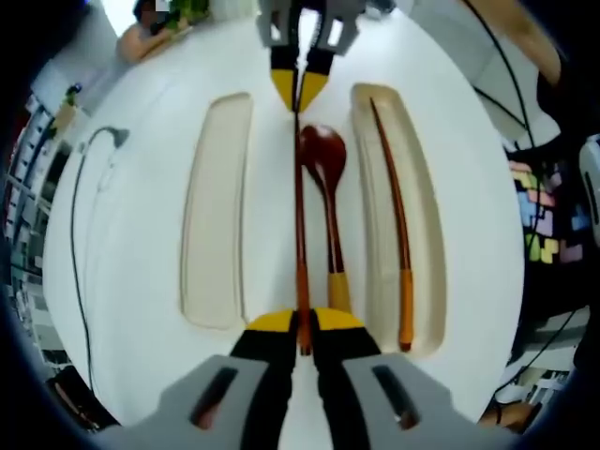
Between the surface at (x=257, y=177) and the surface at (x=451, y=217), how far is it, in inches? Leave out the unit.
Answer: 6.7
What's the range from the camera to the surface at (x=444, y=85), in inches? Leave out the unit.
Answer: 7.6
Estimate how far from the lens the surface at (x=326, y=271) is. (in inches) Leave out the unit.
Answer: 5.2
